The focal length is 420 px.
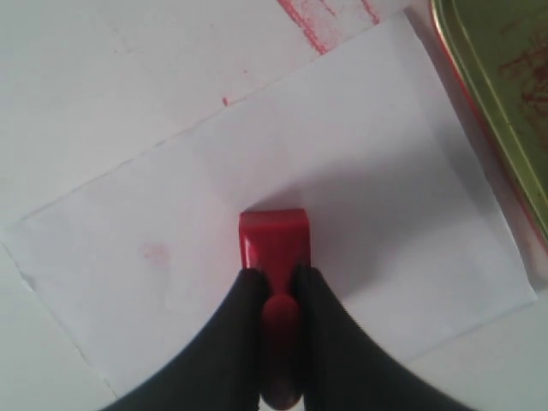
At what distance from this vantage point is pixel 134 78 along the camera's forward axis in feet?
0.41

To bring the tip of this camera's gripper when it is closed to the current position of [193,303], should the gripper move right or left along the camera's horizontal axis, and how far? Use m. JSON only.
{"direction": "left", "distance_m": 0.028}

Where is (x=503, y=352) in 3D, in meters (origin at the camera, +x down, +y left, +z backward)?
(0.059, -0.081, -0.150)

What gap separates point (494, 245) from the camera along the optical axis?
141 mm

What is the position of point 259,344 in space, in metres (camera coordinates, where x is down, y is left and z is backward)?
(0.037, 0.003, -0.100)

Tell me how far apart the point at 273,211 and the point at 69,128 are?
0.07m

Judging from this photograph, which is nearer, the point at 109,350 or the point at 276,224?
the point at 276,224

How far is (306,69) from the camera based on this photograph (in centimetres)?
12.6

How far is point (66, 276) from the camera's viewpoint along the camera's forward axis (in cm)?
13.9

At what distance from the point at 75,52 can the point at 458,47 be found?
0.11m

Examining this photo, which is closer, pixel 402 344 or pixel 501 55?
pixel 501 55

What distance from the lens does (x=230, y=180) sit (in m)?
0.13

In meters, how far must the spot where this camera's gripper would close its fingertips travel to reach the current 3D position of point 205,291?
0.03

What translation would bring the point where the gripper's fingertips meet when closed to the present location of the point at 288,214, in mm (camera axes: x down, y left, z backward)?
(-23, -3, -6)

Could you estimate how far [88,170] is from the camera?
131mm

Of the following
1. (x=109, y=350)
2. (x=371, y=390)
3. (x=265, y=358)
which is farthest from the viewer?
(x=109, y=350)

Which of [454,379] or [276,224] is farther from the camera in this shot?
[454,379]

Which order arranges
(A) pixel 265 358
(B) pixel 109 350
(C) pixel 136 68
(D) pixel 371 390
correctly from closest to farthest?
(D) pixel 371 390 → (A) pixel 265 358 → (C) pixel 136 68 → (B) pixel 109 350

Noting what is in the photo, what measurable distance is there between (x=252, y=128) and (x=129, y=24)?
0.05 metres

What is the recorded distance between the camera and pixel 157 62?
4.89 inches

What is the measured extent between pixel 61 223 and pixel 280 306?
0.08 m

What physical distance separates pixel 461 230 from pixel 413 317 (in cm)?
3.4

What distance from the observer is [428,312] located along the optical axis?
0.478 feet

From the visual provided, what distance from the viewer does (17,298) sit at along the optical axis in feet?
0.46

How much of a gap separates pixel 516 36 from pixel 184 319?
13.6cm

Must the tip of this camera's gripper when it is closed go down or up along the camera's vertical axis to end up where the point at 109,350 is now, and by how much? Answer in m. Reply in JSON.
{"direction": "down", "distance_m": 0.025}

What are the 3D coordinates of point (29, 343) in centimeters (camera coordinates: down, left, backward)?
(5.4, 8.3, -14.5)
